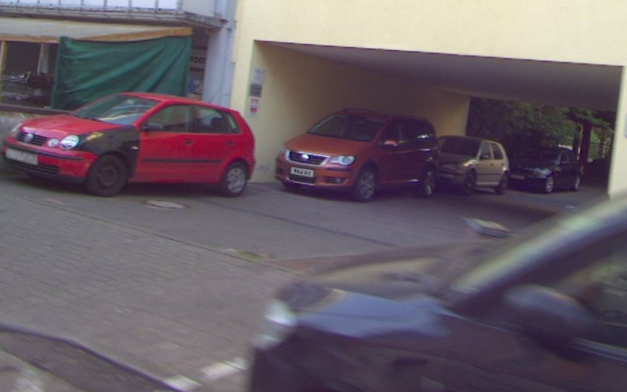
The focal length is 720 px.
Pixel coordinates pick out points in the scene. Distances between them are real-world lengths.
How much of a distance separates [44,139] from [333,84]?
7232 millimetres

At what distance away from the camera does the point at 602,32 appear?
953 cm

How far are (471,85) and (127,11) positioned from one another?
761 centimetres

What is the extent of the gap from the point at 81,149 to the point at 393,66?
6756 mm

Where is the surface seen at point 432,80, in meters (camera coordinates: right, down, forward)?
(2.81, -2.61, 16.48)

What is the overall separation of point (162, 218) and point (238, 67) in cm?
540

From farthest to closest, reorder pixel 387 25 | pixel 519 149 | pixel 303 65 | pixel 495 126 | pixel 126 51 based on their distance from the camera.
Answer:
pixel 519 149
pixel 495 126
pixel 303 65
pixel 126 51
pixel 387 25

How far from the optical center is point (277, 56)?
46.6ft

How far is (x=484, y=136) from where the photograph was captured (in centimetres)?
2246

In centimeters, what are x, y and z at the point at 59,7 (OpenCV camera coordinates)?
(-584, -425, 1729)

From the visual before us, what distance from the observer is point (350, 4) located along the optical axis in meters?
12.2

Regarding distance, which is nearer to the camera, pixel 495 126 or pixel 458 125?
pixel 458 125

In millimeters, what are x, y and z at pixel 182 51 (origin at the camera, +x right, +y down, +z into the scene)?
(-2404, -2623, 13672)

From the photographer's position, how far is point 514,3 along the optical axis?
34.0ft

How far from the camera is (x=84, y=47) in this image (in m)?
12.1

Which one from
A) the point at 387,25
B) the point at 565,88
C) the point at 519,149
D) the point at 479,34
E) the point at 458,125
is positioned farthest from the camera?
the point at 519,149

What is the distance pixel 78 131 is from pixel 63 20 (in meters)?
7.20

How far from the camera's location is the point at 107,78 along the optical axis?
1247cm

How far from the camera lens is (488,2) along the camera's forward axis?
418 inches

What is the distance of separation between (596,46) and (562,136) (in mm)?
13933

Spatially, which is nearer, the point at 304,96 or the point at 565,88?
the point at 565,88

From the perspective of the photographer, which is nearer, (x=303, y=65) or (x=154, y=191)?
(x=154, y=191)

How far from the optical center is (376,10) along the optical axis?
1188 cm
